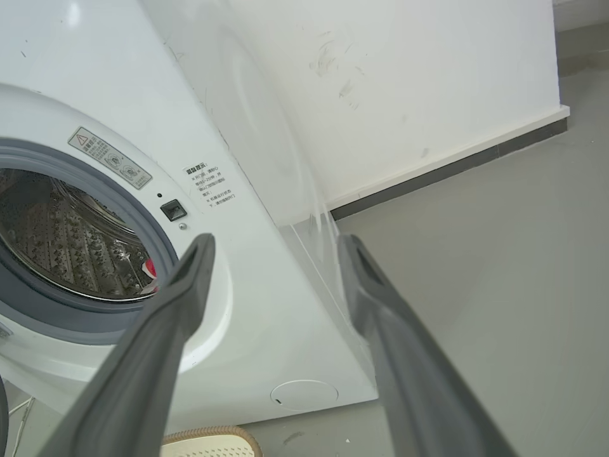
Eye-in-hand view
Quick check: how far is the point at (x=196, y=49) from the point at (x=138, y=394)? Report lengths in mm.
332 mm
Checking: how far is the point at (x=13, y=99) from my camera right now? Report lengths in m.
0.262 m
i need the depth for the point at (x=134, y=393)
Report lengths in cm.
5.9 cm
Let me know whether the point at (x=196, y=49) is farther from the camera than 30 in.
no
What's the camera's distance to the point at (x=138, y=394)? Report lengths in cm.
6.0 cm
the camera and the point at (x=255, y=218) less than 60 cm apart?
yes
